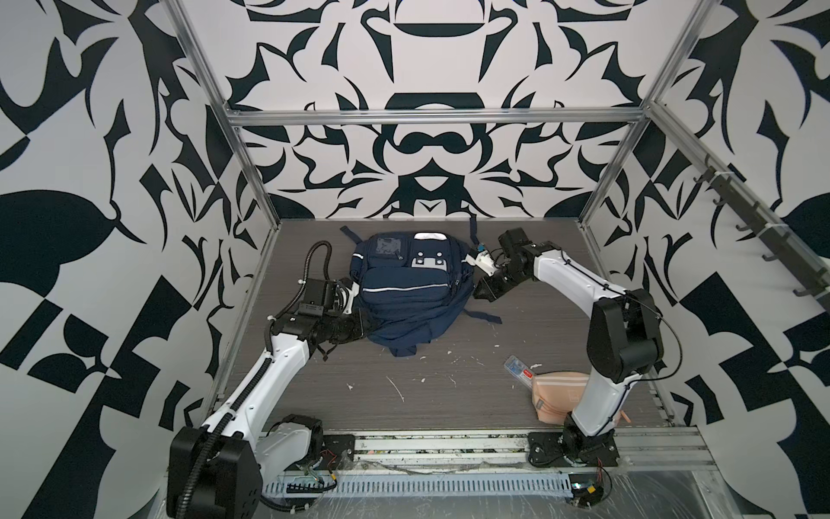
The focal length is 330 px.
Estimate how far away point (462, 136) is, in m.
1.036
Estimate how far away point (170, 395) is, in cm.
74.8
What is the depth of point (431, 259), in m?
1.022
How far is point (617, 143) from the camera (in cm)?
104.3
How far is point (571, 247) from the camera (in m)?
1.193
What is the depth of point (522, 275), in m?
0.771
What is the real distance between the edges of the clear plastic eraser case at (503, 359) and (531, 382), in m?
0.089
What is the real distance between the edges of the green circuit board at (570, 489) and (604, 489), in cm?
6.9
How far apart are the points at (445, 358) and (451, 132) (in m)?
0.672
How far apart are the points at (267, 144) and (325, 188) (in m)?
0.239
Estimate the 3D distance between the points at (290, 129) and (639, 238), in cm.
111.7
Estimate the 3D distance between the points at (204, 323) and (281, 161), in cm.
55.2
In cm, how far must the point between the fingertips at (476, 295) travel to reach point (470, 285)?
4.2
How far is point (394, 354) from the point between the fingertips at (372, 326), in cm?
9.0
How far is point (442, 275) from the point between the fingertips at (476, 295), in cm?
11.1
